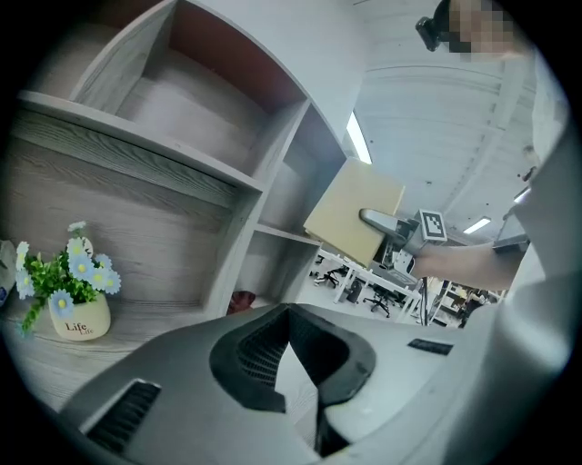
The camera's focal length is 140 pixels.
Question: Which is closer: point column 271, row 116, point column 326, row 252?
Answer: That's point column 271, row 116.

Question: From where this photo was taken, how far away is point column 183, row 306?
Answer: Around 0.28 m.

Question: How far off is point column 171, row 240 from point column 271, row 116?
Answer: roughly 0.38 m

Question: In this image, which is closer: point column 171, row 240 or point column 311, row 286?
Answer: It looks like point column 171, row 240 is nearer.

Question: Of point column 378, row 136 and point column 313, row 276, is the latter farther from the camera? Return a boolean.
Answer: true

